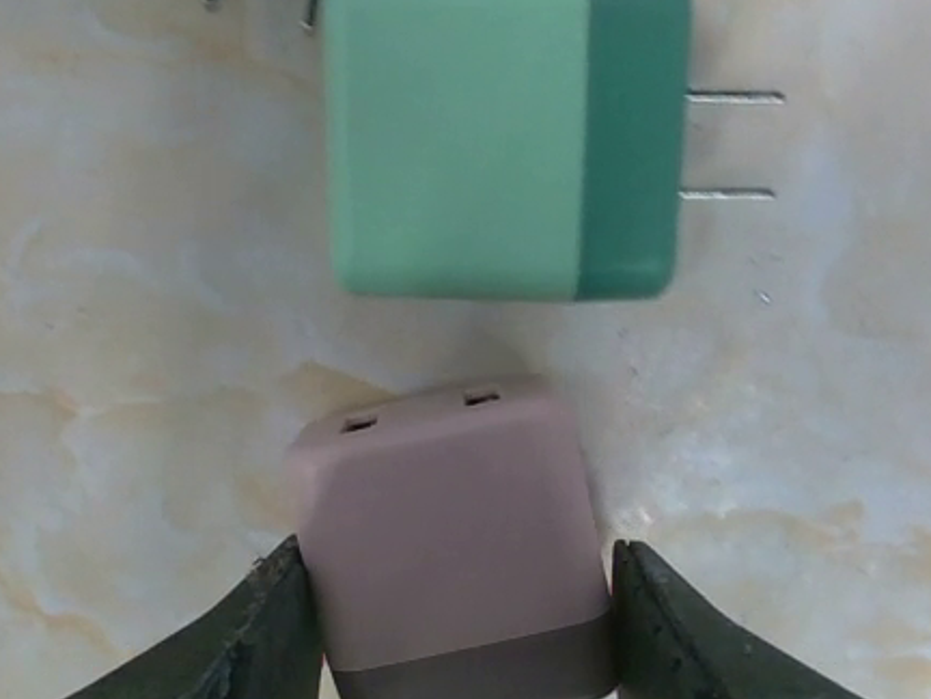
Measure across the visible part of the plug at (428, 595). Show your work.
Actual span ≈ 3.9 cm
Edges: (319, 619), (600, 559)
Span in pixels = √((600 − 319)² + (619 − 559)²) = 287 px
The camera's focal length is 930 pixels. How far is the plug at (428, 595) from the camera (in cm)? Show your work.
Depth = focal length × actual span ÷ span in pixels = 930 × 3.9 ÷ 287 = 12.6 cm
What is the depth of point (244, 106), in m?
0.136
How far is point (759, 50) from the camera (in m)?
0.140
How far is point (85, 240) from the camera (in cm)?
14.0
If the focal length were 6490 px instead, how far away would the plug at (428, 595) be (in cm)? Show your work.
Depth = focal length × actual span ÷ span in pixels = 6490 × 3.9 ÷ 287 = 88.2 cm
